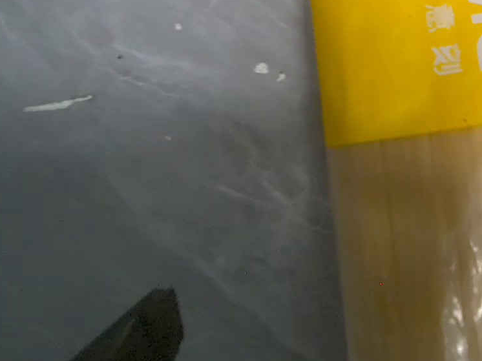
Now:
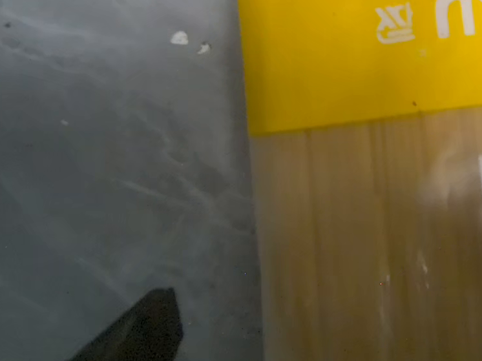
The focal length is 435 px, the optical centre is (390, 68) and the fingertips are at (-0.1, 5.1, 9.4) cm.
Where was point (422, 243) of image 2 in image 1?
[471, 228]
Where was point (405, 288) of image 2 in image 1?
[460, 265]
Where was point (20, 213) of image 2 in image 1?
[132, 214]
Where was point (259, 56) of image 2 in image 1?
[341, 83]
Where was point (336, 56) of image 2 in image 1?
[403, 84]
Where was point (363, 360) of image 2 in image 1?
[429, 328]
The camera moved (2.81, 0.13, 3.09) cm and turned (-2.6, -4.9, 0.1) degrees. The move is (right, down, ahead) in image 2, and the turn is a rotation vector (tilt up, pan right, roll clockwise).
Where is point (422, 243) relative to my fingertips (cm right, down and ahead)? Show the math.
Match in image 1: (471, 228)
Lens distortion: small
With the camera's turn undone = (471, 228) rotated by (2.6, 4.9, -0.1) degrees = (509, 209)
Shift in x = 509 - 422 = 87 px
Pixels from centre = 509 - 390 = 119 px
Depth = (focal length * move right - pixels from centre * move ahead) / shift = (435 * 2.81 - 119 * 3.09) / 87 = (1222.35 - 367.71) / 87 = 854.64 / 87 = 9.8 cm
Right of the camera: about 0.7 cm
Down from the camera: about 3.7 cm
From the fingertips = (right, down, depth) - fingertips = (0.7, 3.7, 9.8) - (-0.1, 5.1, 9.4) = (0.8, -1.4, 0.4) cm
If I closed now, would that point be between the fingertips? maybe
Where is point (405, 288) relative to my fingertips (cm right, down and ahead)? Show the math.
Match in image 1: (460, 265)
Lens distortion: small
With the camera's turn undone = (460, 265) rotated by (2.6, 4.9, -0.1) degrees = (497, 245)
Shift in x = 497 - 405 = 92 px
Pixels from centre = 497 - 390 = 107 px
Depth = (focal length * move right - pixels from centre * move ahead) / shift = (435 * 2.81 - 107 * 3.09) / 92 = (1222.35 - 330.63) / 92 = 891.72 / 92 = 9.7 cm
Right of the camera: about 0.3 cm
Down from the camera: about 4.6 cm
From the fingertips = (right, down, depth) - fingertips = (0.3, 4.6, 9.7) - (-0.1, 5.1, 9.4) = (0.4, -0.5, 0.3) cm
If I closed now, would that point be between the fingertips? yes
